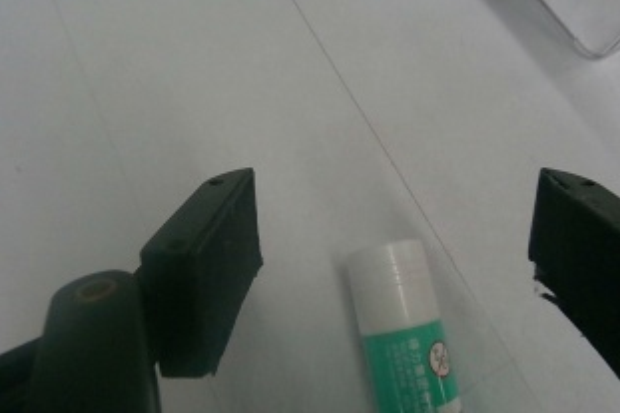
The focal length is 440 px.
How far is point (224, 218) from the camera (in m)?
0.082
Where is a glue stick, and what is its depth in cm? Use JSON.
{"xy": [405, 348], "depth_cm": 12.3}
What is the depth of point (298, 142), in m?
0.168
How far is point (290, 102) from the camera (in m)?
0.173
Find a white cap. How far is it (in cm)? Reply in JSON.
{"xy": [393, 294], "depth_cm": 12.7}
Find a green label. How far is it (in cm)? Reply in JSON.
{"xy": [413, 378], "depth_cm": 12.1}
